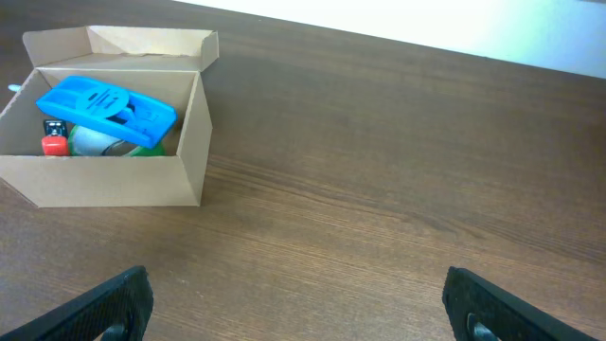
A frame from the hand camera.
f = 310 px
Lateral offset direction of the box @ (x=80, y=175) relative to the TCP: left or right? left
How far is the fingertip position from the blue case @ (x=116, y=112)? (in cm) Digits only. 32.0
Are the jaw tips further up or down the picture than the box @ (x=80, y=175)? down
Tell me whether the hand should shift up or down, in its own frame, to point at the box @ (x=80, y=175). down
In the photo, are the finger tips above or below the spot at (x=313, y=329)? above
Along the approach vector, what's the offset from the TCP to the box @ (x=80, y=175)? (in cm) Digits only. 20.8
